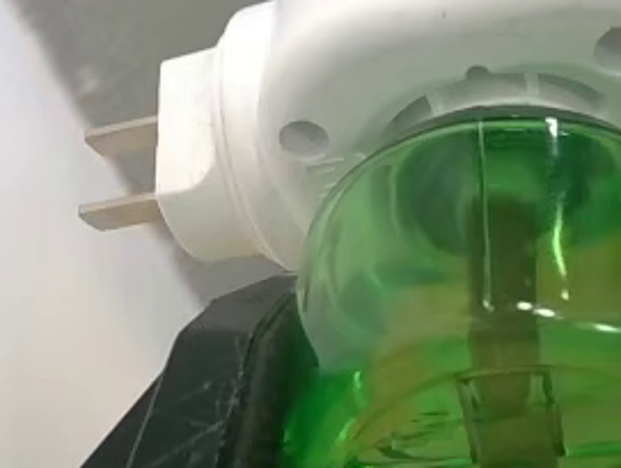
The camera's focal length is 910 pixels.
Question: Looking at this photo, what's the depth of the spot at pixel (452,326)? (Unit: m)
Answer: 0.070 metres

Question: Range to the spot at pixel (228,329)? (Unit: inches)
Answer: 3.3 inches

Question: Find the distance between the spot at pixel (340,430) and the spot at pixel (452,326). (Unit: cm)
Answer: 1.2 centimetres

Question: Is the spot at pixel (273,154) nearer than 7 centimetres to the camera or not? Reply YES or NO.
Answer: NO

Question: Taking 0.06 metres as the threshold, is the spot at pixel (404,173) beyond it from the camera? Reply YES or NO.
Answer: YES

